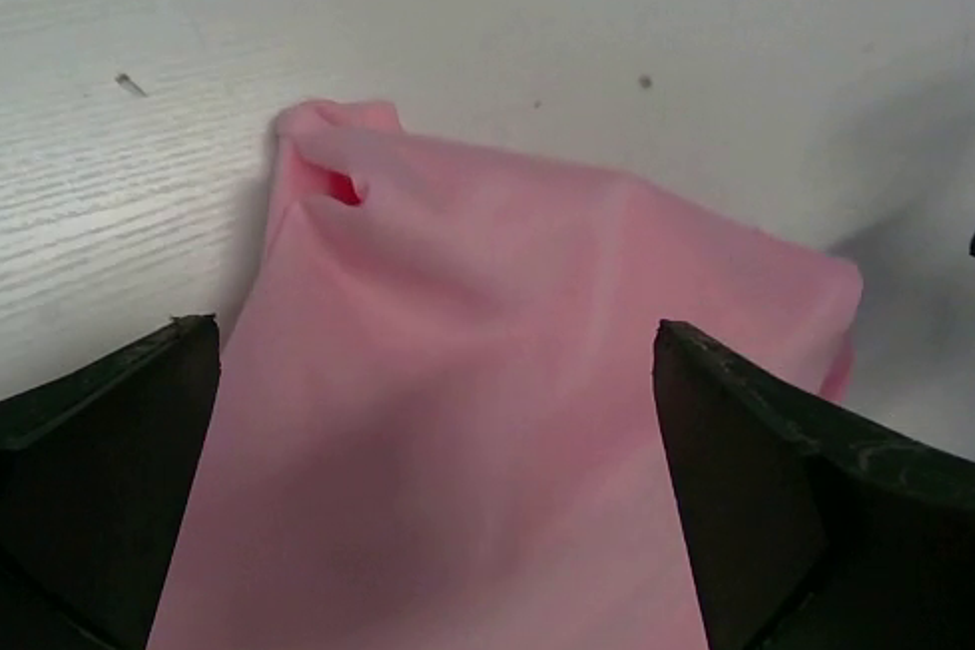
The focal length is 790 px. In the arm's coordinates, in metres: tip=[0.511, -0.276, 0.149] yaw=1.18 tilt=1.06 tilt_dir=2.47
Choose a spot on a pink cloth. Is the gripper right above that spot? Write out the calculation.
Pink cloth: pixel (431, 519)
Where the gripper would land: (319, 334)
Offset right in the picture ≈ 0.035 m
Offset up in the picture ≈ -0.054 m
Picture right, in the arm's axes = (cos(yaw), sin(yaw)) = (cos(1.18), sin(1.18)) = (0.381, 0.925)
Picture up, in the arm's axes = (-sin(yaw), cos(yaw)) = (-0.925, 0.381)
Move = offset right * picture right + offset up * picture up = 0.035 * (0.381, 0.925) + (-0.054) * (-0.925, 0.381) = (0.063, 0.012) m
Goal = tip + move = (0.511, -0.276) + (0.063, 0.012) = (0.574, -0.264) m
Distance to move = sqrt(0.063^2 + 0.012^2) = 0.064 m
Lined up (within 0.02 m)? 0.064 >= 0.02, so no
